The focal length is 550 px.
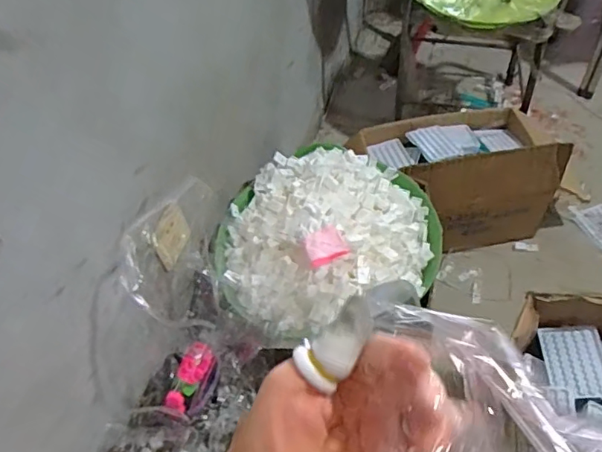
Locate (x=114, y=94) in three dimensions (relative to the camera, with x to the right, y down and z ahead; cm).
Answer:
(-22.2, -15.7, 66.9)

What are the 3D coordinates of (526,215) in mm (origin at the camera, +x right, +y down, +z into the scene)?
(506, -23, 1205)

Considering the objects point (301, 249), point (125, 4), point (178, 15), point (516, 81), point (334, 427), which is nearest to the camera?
point (334, 427)

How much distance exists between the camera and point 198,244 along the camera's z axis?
3.148 feet

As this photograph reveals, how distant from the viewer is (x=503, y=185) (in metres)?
1.091

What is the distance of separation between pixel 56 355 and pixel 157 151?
0.993 ft

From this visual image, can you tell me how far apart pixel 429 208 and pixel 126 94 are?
21.10 inches

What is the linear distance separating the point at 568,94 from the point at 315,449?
5.387 feet

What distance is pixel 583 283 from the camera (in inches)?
49.67

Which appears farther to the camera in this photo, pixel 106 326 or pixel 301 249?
pixel 301 249

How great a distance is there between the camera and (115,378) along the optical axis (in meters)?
0.806

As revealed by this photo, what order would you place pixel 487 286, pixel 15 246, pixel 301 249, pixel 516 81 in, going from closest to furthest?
pixel 15 246, pixel 301 249, pixel 487 286, pixel 516 81

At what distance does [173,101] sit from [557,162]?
75.9 cm

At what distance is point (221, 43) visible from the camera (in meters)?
0.908

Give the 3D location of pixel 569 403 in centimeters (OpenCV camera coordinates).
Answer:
(41.8, 27.6, 82.1)

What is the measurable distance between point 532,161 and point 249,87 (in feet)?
1.878

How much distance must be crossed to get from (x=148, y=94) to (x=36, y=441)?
453 mm

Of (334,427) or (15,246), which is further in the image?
(15,246)

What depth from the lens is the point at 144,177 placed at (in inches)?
30.53

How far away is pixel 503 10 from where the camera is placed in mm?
1149

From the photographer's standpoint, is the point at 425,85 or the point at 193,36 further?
the point at 425,85

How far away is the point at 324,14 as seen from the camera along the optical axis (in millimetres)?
1457

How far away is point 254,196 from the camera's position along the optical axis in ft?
3.282
